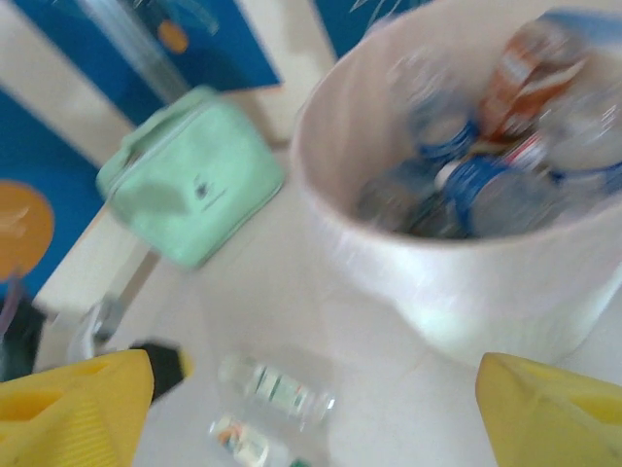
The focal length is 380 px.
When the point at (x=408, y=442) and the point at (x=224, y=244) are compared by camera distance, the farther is the point at (x=224, y=244).
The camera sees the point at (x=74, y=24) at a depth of 65.6 centimetres.
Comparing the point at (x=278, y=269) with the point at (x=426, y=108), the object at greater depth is the point at (x=278, y=269).
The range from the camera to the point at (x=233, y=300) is 63.6 centimetres.
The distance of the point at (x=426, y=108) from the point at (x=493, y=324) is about 22.4 centimetres.
